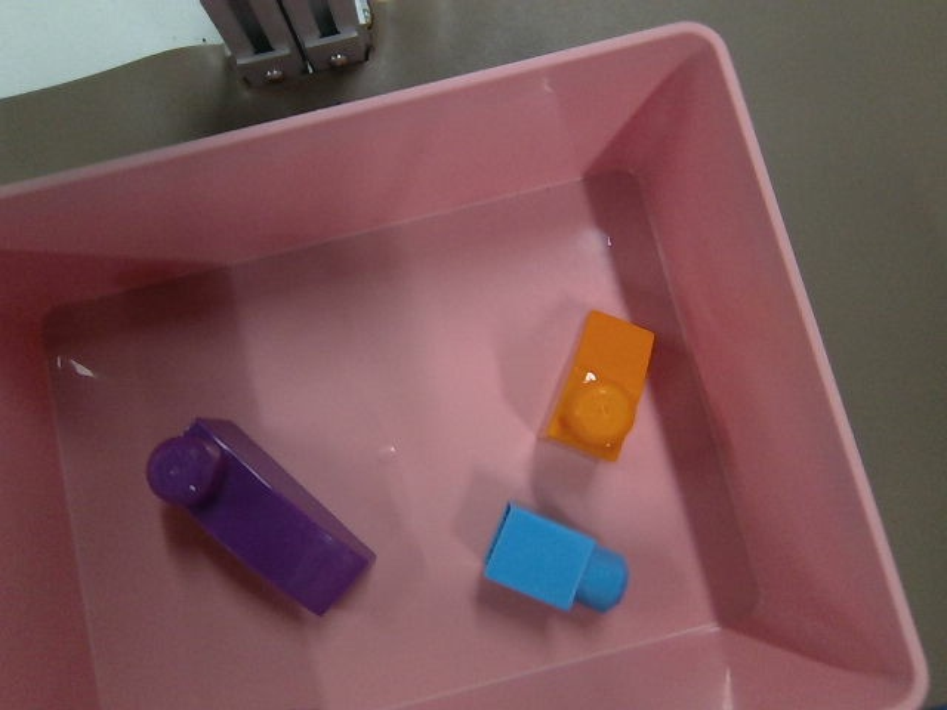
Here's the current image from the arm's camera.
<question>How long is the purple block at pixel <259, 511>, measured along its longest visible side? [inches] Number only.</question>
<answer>3.8</answer>
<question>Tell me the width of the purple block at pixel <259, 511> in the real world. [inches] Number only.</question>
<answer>1.6</answer>
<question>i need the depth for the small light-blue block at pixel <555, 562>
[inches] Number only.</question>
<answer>11.1</answer>
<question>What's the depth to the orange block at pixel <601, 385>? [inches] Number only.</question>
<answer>10.5</answer>
